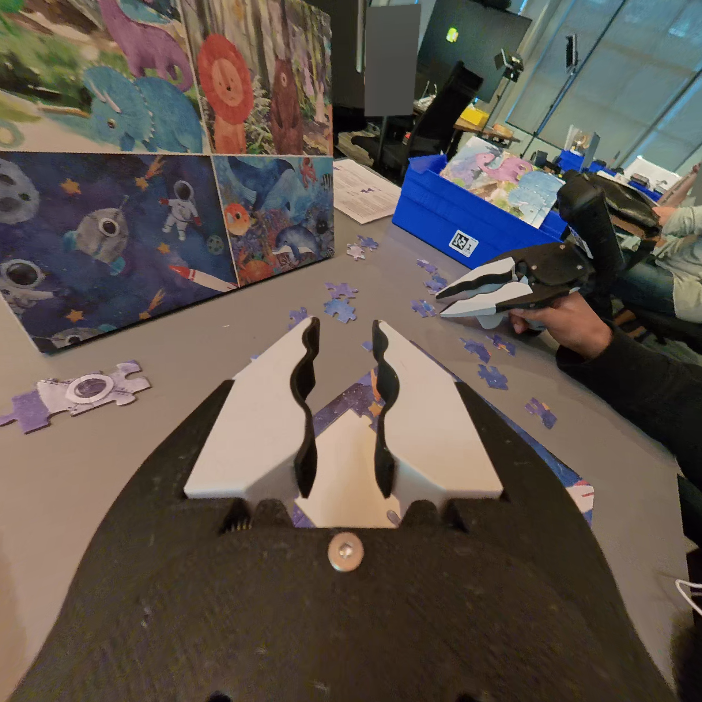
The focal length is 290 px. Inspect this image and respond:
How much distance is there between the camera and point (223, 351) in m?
0.240

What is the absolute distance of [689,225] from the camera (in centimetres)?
126.3

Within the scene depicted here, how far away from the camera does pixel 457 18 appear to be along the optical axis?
165.91 inches

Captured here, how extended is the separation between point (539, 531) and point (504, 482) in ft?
0.035

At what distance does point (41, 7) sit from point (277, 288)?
0.696ft

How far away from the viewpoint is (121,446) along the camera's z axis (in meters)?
0.173

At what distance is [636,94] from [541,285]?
21.924 ft

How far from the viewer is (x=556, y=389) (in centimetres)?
35.6

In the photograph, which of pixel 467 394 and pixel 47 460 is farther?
pixel 47 460

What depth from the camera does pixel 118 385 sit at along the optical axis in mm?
195

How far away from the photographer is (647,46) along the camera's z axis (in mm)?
4062

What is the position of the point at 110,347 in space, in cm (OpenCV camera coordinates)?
(-17.2, -0.2, 21.1)

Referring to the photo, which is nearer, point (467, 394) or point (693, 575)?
point (467, 394)

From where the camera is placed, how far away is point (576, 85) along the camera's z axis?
15.056 feet

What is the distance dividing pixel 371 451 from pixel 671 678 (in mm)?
228

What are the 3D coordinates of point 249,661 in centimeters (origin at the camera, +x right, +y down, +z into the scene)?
(-1.4, 4.1, 3.9)
